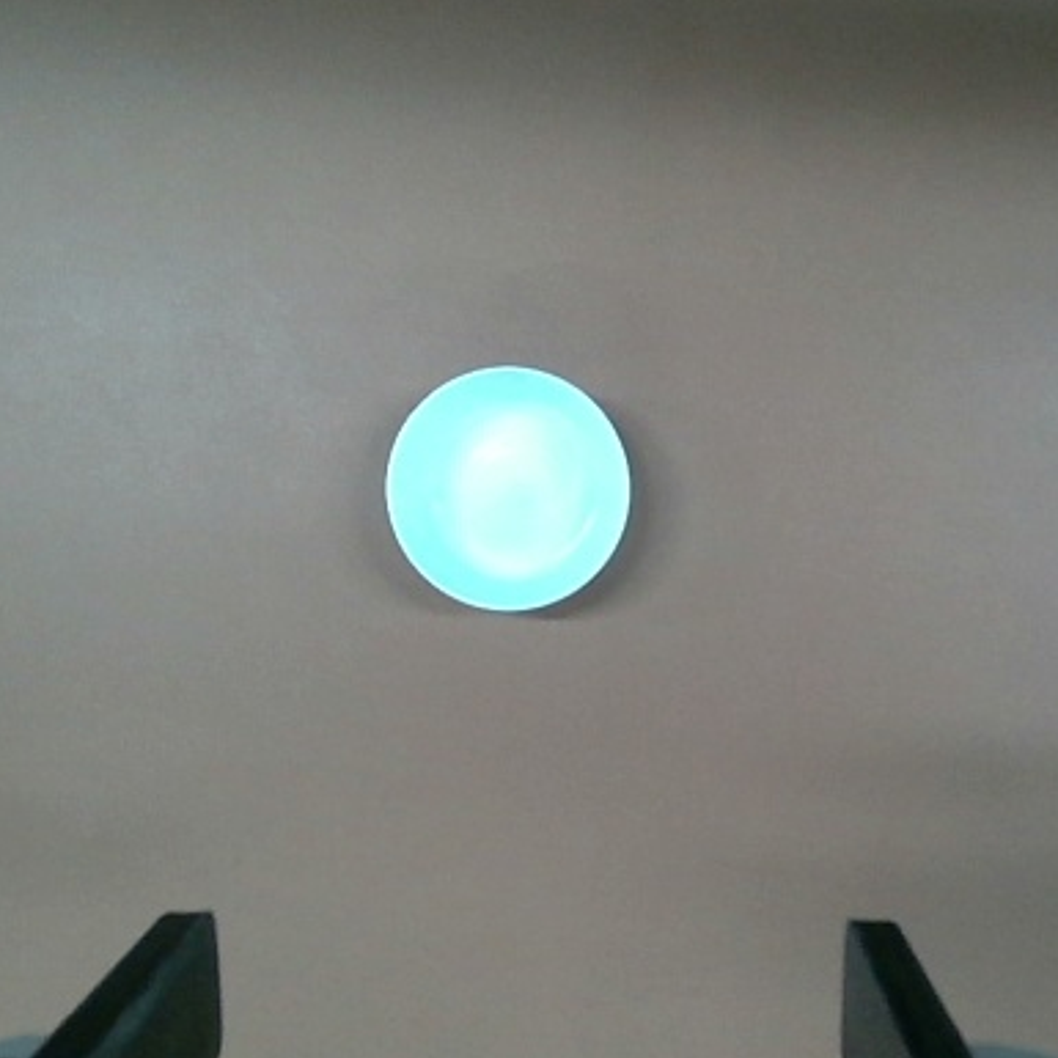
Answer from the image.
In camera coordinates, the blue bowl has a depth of 554 mm.
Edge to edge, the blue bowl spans 122 mm.
